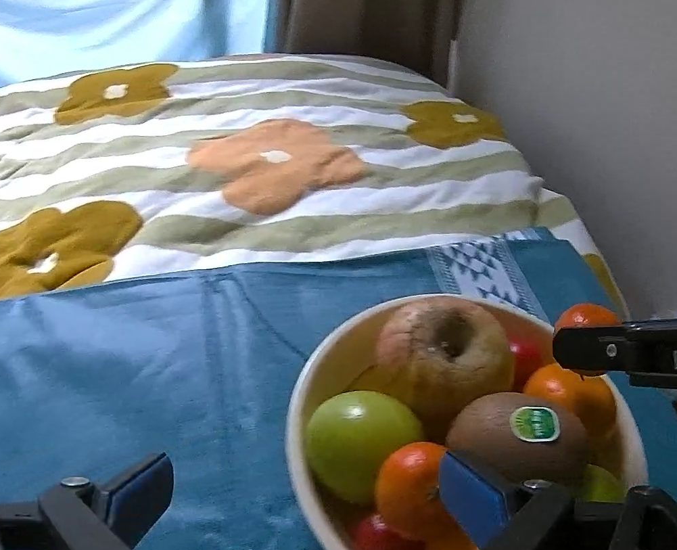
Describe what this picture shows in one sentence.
A pale bowl of mixed fruit sits on a blue cloth between dark gripper parts, with a striped, flower-patterned bedcover behind it.
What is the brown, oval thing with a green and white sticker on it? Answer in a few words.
A kiwi fruit
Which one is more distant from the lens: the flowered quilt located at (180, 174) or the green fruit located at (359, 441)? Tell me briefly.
The flowered quilt, I'd say.
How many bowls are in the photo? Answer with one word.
One
